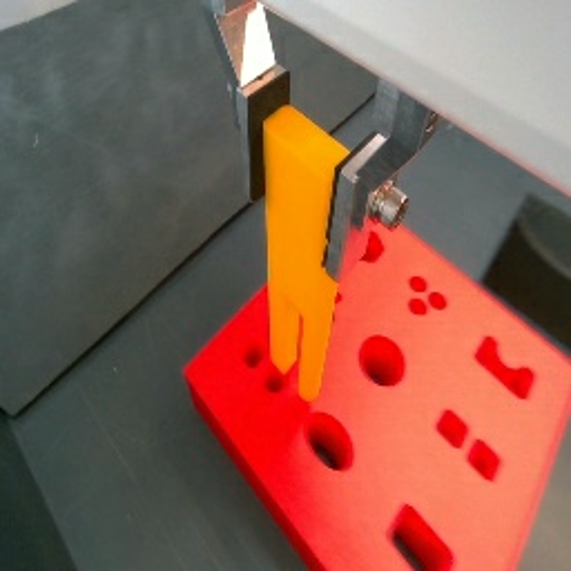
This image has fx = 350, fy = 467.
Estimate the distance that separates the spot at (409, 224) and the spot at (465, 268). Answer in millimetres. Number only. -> 74
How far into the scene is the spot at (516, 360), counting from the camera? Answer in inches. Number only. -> 11.3
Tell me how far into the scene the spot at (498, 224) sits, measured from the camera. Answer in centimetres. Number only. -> 43.1
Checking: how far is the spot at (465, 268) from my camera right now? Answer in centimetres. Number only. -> 39.5
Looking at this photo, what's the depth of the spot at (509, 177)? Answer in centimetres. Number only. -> 47.3
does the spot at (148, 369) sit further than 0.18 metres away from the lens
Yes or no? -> Yes.
